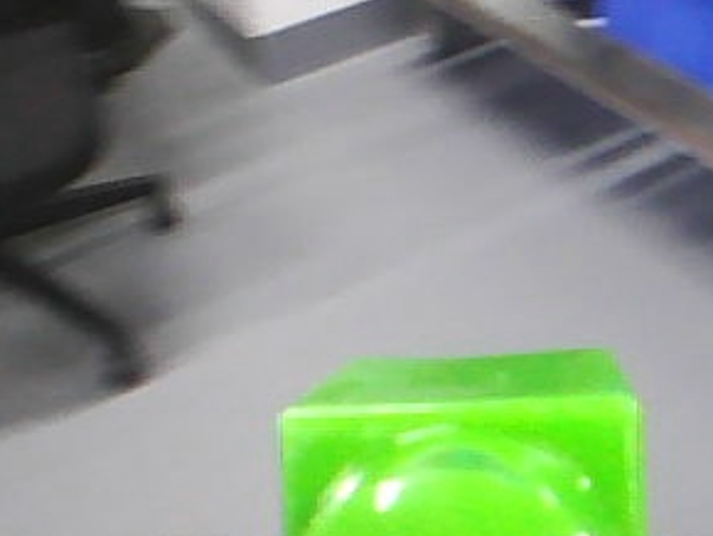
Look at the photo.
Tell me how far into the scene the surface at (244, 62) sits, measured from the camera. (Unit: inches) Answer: about 95.0 in
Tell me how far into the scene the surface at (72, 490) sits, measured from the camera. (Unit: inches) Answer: about 64.1 in
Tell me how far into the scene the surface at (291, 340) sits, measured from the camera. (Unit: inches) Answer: about 71.7 in
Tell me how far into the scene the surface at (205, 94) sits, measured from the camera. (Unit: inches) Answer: about 94.8 in
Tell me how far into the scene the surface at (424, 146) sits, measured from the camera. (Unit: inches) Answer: about 86.6 in
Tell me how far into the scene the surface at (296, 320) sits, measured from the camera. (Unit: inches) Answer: about 73.1 in
